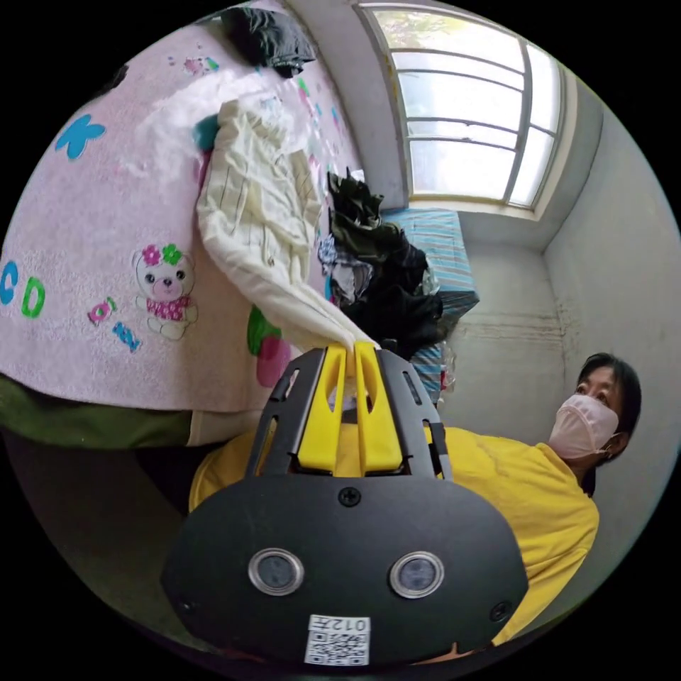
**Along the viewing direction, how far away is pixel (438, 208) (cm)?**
164.3 centimetres.

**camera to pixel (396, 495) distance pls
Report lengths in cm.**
4.6 centimetres.

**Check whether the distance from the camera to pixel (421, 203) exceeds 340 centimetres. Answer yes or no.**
No.

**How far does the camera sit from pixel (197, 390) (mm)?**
250 millimetres.

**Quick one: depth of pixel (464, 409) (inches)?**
70.4 inches.

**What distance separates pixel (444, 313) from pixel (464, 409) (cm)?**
105.8 centimetres.

